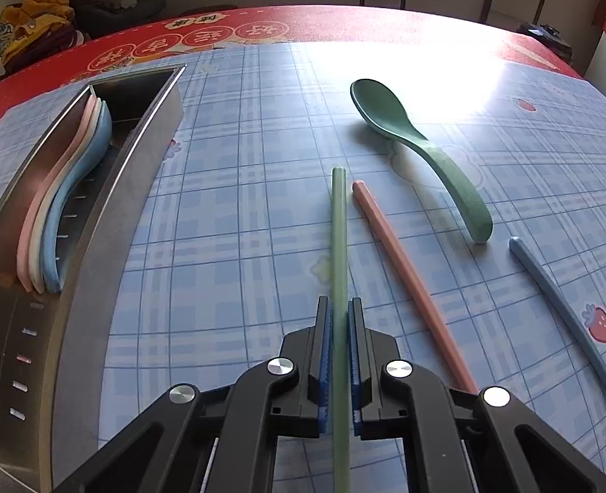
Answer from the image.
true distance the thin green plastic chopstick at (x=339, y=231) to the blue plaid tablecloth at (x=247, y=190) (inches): 2.4
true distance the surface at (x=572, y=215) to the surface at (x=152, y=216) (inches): 11.0
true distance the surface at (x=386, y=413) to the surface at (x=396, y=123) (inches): 7.4
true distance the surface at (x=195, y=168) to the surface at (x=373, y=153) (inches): 4.5
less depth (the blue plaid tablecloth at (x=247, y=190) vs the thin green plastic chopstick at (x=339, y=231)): thin green plastic chopstick
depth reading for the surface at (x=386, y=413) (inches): 2.8
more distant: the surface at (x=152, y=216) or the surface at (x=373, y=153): surface at (x=373, y=153)
